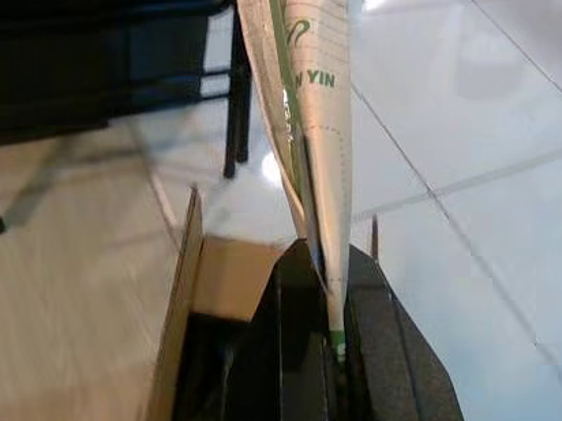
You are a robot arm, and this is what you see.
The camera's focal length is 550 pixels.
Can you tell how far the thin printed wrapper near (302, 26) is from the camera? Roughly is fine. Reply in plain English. Seen from the camera, the thin printed wrapper near (302, 26) lies at a depth of 8 cm.
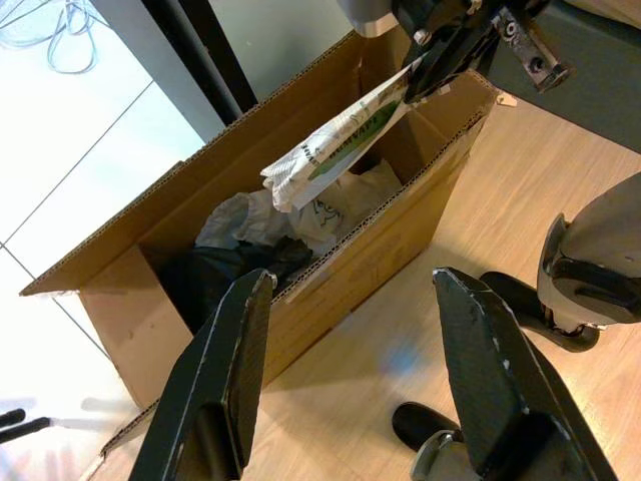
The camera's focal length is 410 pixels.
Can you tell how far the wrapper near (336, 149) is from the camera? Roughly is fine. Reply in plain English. Seen from the camera, the wrapper near (336, 149) lies at a depth of 26 cm.
